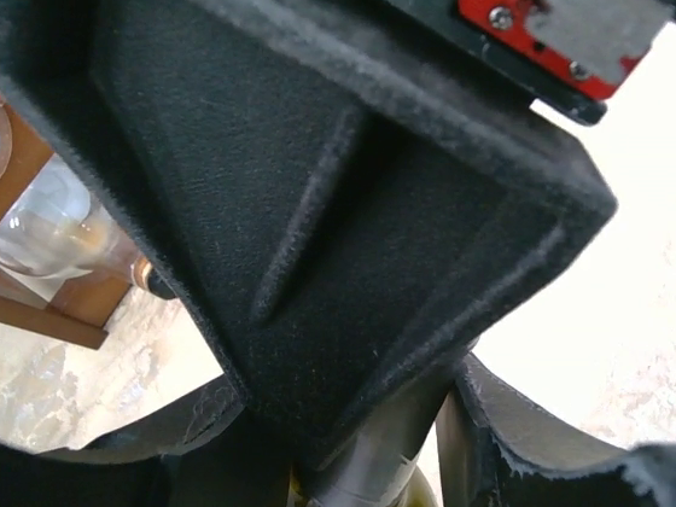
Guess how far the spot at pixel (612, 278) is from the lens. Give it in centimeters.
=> Roughly 30.2 centimeters
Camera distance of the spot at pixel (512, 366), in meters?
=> Roughly 0.302 meters
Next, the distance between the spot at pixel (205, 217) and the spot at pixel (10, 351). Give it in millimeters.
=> Roughly 439 millimeters
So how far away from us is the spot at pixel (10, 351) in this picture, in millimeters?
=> Roughly 430 millimeters
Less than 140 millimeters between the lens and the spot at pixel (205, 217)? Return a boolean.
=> True
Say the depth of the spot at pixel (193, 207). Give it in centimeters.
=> Roughly 6.8 centimeters
